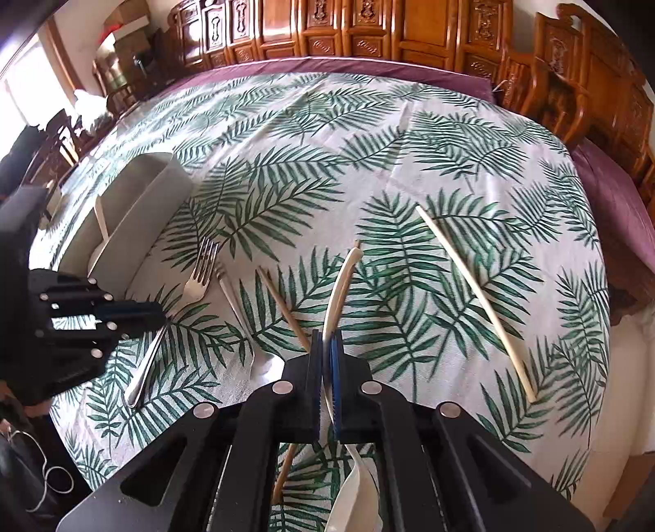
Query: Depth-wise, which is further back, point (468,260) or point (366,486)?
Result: point (468,260)
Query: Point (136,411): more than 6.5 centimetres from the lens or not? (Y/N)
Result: Y
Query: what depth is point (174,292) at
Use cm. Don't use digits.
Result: twenty centimetres
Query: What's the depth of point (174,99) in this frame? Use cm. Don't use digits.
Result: fifty-one centimetres
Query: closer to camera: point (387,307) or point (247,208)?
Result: point (387,307)
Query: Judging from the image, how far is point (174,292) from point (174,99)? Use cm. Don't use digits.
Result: seventy-one centimetres
